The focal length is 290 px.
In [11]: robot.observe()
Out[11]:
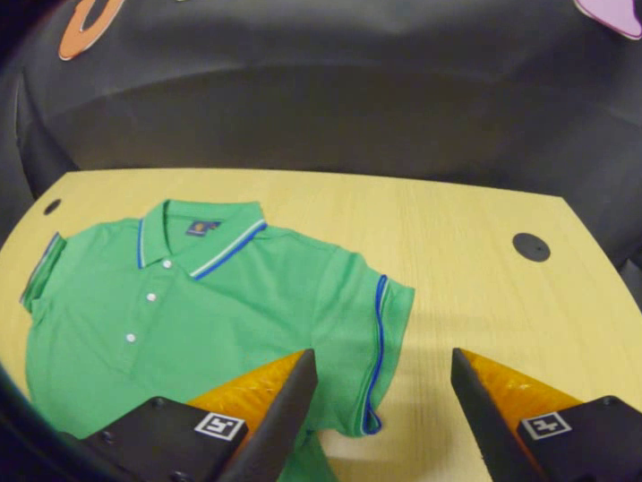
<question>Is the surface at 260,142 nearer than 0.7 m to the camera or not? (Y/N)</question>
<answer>Y</answer>
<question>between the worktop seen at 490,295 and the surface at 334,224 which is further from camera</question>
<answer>The farther one is the surface at 334,224.</answer>
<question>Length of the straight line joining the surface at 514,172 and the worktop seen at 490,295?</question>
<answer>0.27 m or so.</answer>
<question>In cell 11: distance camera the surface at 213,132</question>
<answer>0.40 m or so.</answer>
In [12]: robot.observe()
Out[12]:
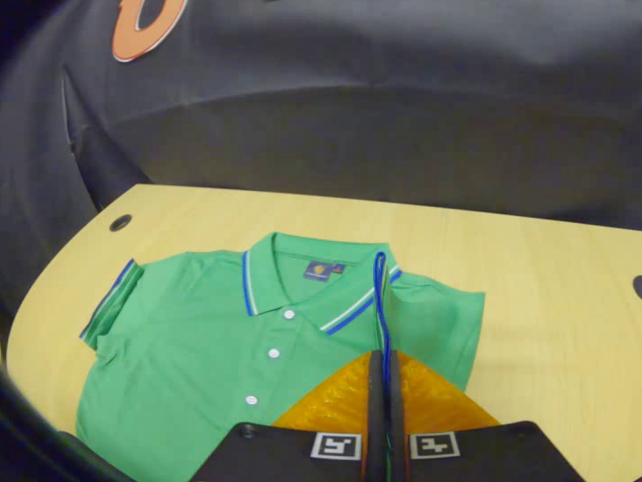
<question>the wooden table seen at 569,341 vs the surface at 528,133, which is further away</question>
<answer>The surface at 528,133 is the farther one.</answer>
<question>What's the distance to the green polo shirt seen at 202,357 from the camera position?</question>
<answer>0.23 m, roughly.</answer>
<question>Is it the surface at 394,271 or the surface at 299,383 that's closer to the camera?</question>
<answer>The surface at 299,383, it seems.</answer>
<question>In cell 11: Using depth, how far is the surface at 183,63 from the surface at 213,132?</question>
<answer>Just about 0.14 m.</answer>
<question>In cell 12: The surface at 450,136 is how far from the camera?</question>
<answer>The depth is 0.30 m.</answer>
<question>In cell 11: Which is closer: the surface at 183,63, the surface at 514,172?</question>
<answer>Pretty sure it's the surface at 183,63.</answer>
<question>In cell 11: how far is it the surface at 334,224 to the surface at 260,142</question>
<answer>I'd say 0.20 m.</answer>
